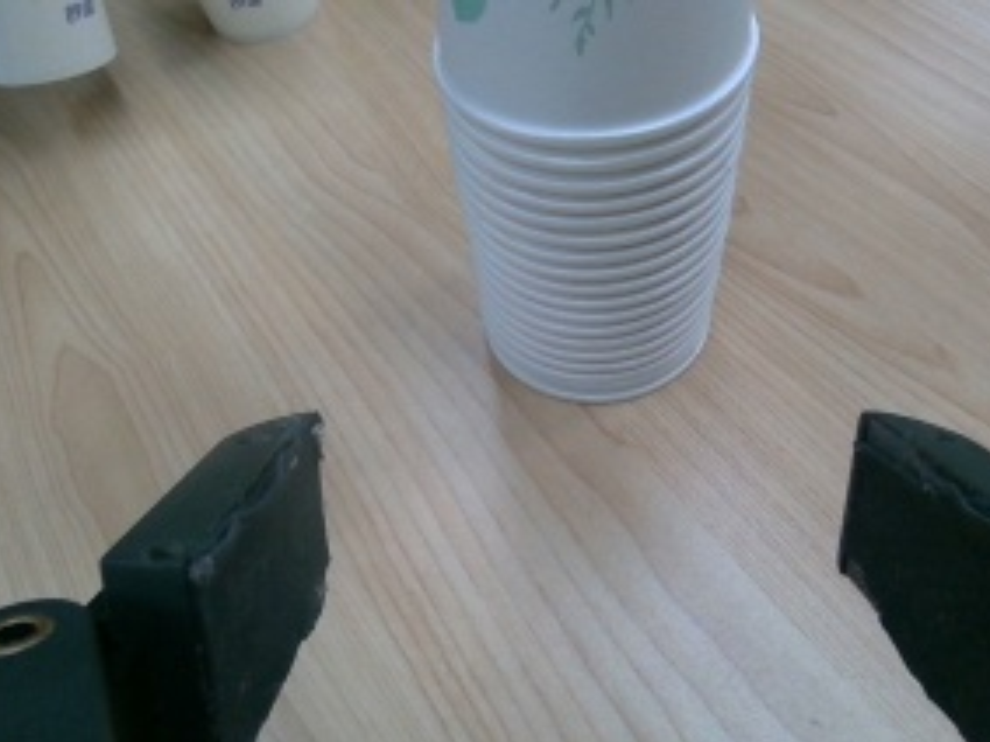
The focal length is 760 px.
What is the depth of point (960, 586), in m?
0.08
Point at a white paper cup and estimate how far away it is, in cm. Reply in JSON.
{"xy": [33, 43], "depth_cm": 28.2}
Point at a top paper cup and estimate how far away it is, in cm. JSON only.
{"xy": [564, 68], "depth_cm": 14.2}
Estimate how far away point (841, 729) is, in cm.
17.6
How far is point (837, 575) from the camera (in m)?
0.20
